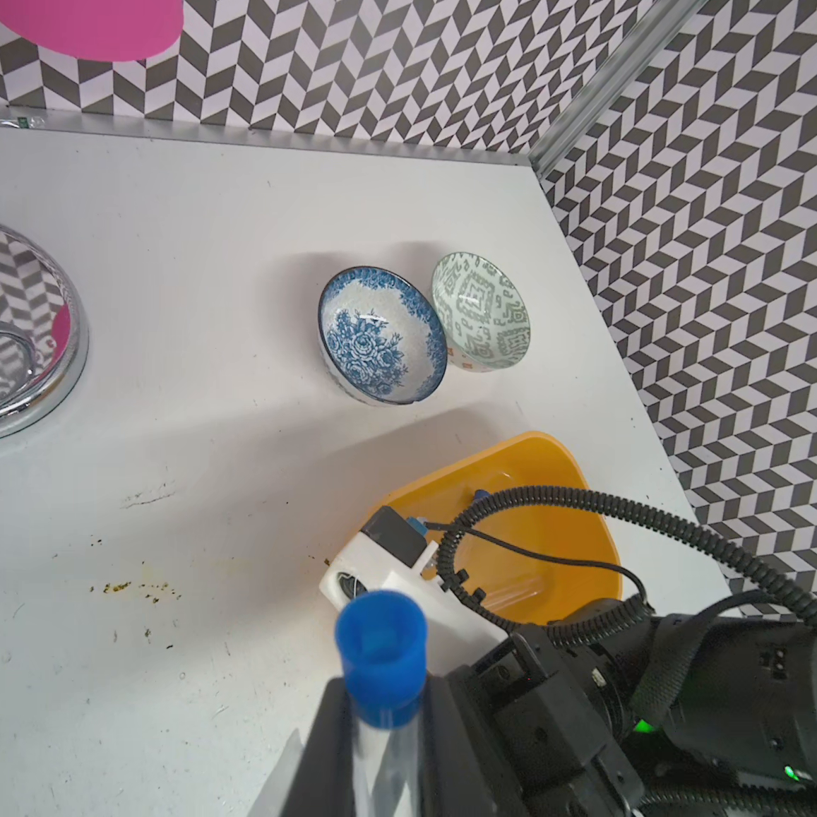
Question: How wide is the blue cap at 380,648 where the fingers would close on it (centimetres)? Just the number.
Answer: 1.5

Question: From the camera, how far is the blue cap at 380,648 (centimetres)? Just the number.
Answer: 8.1

